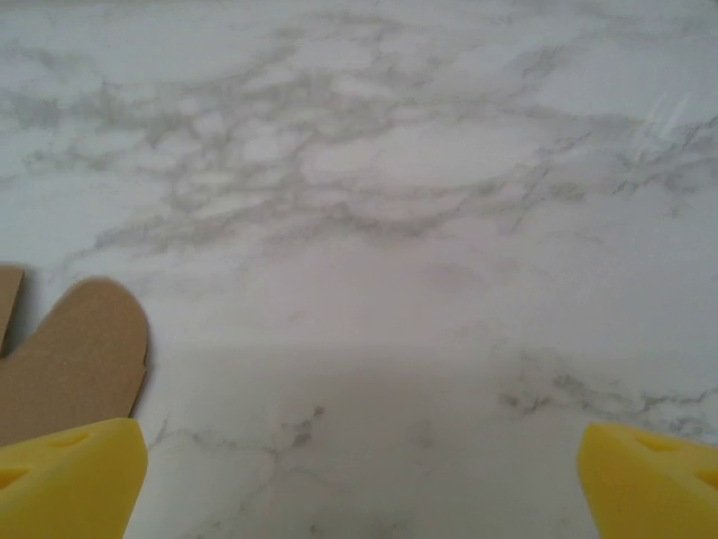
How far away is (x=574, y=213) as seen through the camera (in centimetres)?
20.1

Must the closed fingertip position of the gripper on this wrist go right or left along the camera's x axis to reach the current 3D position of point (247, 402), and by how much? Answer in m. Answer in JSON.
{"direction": "left", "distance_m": 0.040}

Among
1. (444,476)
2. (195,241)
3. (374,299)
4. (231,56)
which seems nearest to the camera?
(444,476)

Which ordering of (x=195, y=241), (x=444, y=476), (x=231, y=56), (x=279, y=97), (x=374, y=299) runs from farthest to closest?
(x=231, y=56)
(x=279, y=97)
(x=195, y=241)
(x=374, y=299)
(x=444, y=476)

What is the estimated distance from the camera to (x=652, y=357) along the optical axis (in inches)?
6.22

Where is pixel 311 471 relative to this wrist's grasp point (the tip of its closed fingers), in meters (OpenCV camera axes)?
(-0.016, 0.028, 0.048)

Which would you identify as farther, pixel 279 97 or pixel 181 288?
pixel 279 97

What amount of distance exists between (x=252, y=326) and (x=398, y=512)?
86 mm

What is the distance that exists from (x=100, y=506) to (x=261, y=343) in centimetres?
9.2

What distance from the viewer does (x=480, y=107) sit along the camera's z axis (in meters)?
0.252

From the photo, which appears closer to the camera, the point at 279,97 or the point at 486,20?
the point at 279,97

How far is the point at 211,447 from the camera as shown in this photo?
5.81 inches

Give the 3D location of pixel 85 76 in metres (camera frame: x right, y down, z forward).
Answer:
(-0.186, -0.133, 0.298)

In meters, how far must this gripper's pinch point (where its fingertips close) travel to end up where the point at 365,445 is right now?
0.056

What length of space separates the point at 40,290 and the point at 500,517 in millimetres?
202

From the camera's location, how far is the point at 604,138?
0.230 m

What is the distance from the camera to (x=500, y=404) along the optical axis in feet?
0.495

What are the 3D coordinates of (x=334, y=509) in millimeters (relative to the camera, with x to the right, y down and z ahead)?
(-7, 72, 135)

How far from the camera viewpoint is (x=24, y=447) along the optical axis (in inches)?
3.02

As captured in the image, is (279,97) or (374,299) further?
(279,97)

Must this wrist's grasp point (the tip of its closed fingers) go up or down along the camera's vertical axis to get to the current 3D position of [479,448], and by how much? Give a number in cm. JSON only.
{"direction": "down", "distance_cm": 2.1}

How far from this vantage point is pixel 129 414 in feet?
0.511

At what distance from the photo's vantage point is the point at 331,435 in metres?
0.148

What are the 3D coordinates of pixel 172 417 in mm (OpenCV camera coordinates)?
(-66, 51, 154)

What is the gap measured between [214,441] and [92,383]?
0.055 metres

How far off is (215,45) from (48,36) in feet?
0.455

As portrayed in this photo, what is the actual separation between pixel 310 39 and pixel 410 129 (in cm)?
12.6
